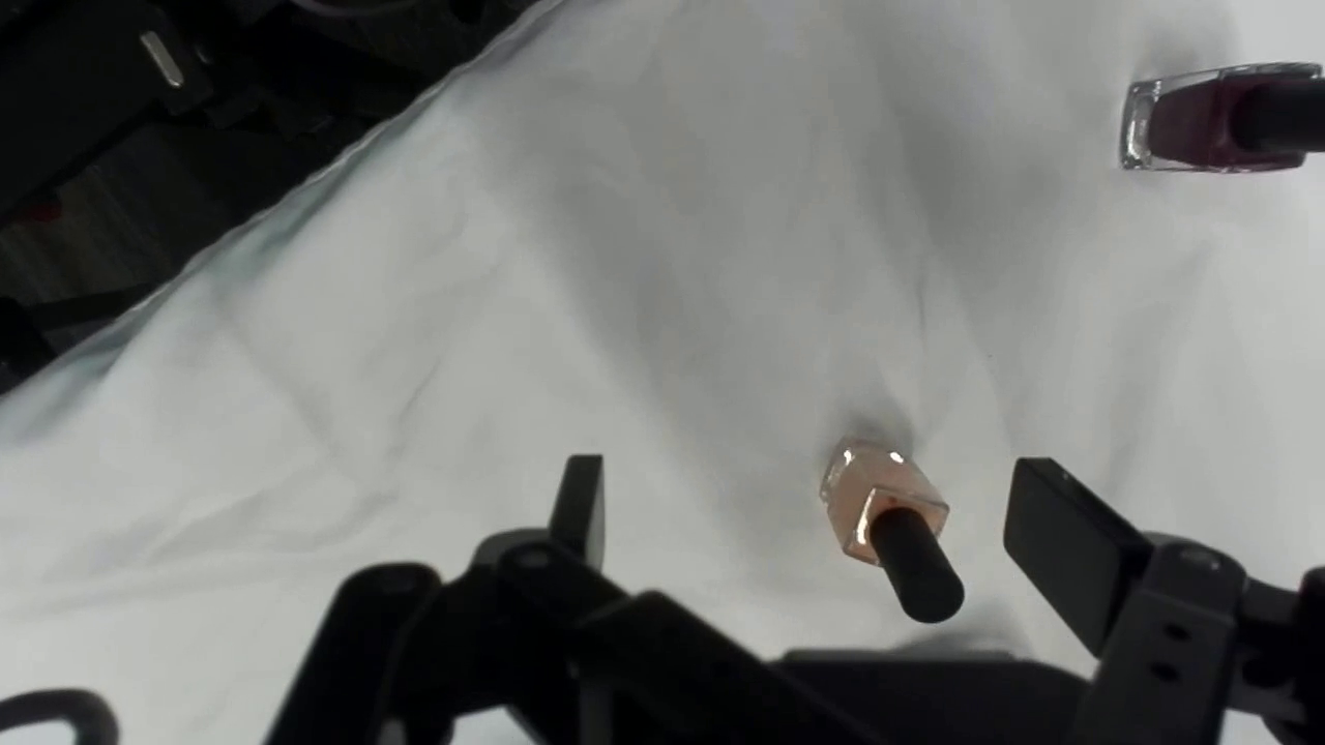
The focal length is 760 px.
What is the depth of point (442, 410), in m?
0.28
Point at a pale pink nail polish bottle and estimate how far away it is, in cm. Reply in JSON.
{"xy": [885, 497], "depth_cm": 24.3}
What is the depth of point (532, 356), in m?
0.27
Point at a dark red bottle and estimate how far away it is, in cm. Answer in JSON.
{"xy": [1201, 123], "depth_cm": 21.4}
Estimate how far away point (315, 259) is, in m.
0.26
